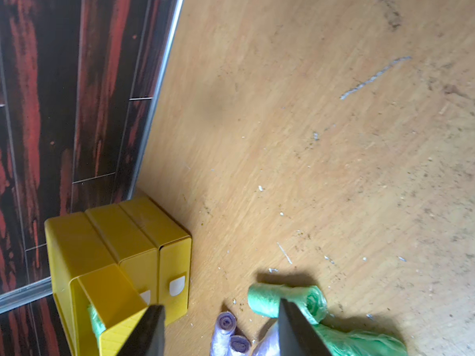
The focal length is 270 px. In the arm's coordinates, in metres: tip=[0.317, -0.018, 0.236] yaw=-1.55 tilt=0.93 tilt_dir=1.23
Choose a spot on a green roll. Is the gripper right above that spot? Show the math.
Green roll: at (263, 294)
Where the gripper would land: (419, 199)
Offset right in the picture ≈ -0.150 m
Offset up in the picture ≈ -0.157 m
Picture right, in the arm's axes = (cos(yaw), sin(yaw)) = (cos(-1.55), sin(-1.55)) = (0.021, -1.000)
Picture up, in the arm's axes = (-sin(yaw), cos(yaw)) = (1.000, 0.021)
Move = offset right * picture right + offset up * picture up = -0.150 * (0.021, -1.000) + (-0.157) * (1.000, 0.021) = (-0.160, 0.147) m
Goal = tip + move = (0.317, -0.018) + (-0.160, 0.147) = (0.157, 0.129) m
Distance to move = sqrt((-0.160)^2 + 0.147^2) = 0.217 m
Lined up (within 0.02 m)? 0.217 >= 0.02, so no
